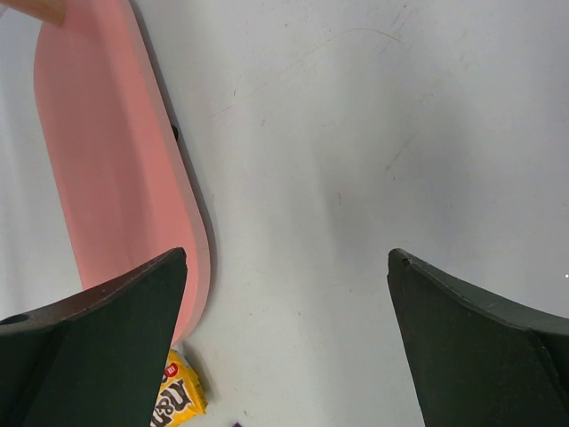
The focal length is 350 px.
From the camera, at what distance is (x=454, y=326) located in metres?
0.090

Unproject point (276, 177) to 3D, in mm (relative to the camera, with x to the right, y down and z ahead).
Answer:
(-9, -30, 269)

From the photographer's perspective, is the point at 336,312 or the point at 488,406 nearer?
the point at 488,406

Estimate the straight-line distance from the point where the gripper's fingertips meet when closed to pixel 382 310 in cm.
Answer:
11.3

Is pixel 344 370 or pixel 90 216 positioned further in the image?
pixel 90 216

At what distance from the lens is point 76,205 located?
0.369 meters

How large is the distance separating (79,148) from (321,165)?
0.270 m

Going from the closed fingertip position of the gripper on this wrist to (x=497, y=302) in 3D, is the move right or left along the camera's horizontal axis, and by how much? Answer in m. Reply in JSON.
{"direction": "right", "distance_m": 0.054}

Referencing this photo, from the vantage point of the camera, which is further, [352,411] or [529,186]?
[352,411]

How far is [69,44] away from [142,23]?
0.296 feet

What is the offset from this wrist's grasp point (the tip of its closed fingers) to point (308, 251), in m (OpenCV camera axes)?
(0.016, 0.009, 0.108)

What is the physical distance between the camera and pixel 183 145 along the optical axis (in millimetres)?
318

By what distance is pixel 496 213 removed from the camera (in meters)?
0.195

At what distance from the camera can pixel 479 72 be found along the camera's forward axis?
0.644 feet

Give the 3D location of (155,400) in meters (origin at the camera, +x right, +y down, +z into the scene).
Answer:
(-0.045, 0.063, 0.117)

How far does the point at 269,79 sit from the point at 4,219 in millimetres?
510

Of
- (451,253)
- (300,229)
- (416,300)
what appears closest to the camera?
(416,300)

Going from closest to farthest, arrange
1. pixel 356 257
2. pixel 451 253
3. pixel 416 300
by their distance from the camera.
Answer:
pixel 416 300, pixel 451 253, pixel 356 257

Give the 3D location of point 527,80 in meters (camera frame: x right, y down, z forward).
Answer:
(0.129, -0.073, 0.185)

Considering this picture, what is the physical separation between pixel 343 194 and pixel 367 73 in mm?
82

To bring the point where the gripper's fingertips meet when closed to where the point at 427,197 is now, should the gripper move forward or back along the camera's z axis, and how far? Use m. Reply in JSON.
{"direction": "forward", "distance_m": 0.064}

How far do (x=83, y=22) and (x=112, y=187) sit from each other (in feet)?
0.570

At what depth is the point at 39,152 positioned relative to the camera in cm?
46.4

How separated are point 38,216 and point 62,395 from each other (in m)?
0.500

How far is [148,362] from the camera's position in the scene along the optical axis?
0.362ft

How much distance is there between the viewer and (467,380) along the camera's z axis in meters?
0.083

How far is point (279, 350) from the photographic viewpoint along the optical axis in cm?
27.4
